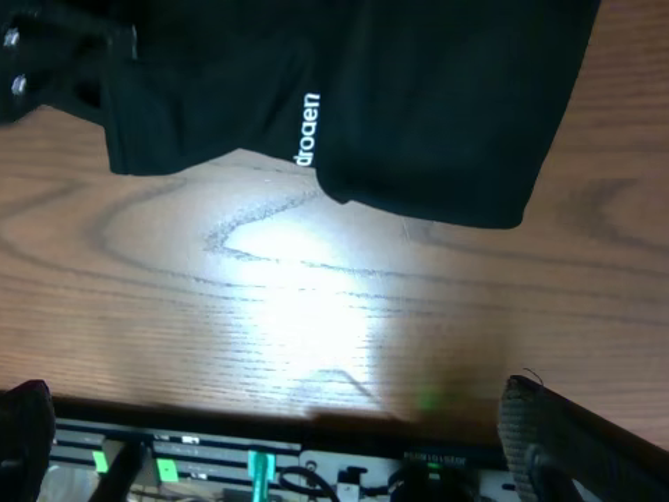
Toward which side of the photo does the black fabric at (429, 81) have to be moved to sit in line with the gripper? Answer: left
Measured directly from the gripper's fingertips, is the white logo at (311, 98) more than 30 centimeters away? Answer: No
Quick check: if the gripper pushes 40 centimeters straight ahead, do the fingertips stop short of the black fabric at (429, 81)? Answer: No
